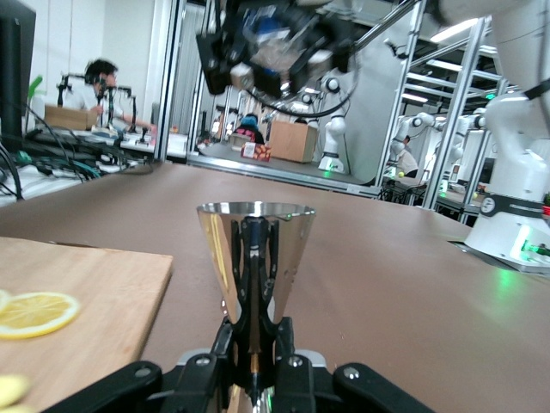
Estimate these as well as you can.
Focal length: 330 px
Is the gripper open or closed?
The gripper is closed around the metal jigger.
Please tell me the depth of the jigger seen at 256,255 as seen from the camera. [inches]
4.5 inches.
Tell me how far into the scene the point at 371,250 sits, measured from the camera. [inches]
26.2 inches.
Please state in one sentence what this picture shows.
The picture shows a robotic gripper grasping a metal jigger at a brown table in a workspace containing several white robot arms.
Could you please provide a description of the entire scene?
A black gripper holds a shiny metal jigger above a brown work surface, with a wooden board bearing a lemon slice on the left. White robot arms stand on the right and in the background, among metal frames. A person with dark hair is visible at the upper left, near a workstation with black equipment and cables.
